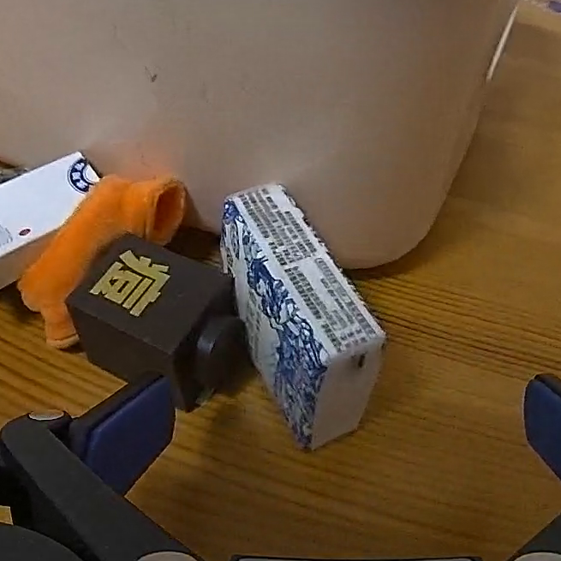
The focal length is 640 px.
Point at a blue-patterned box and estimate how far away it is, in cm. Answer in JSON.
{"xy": [307, 309], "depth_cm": 15.3}
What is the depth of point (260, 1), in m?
0.144
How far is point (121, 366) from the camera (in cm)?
17.6
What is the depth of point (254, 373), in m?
0.191
